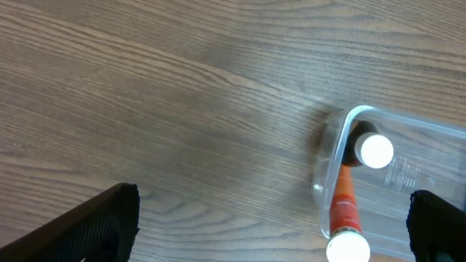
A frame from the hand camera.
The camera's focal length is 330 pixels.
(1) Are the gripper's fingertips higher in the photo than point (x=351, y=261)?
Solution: Yes.
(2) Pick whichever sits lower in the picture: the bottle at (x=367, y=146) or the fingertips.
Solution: The fingertips are lower in the picture.
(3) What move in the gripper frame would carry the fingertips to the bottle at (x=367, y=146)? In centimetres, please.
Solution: Go 8.3 centimetres to the right, 9.9 centimetres down and 16.1 centimetres forward.
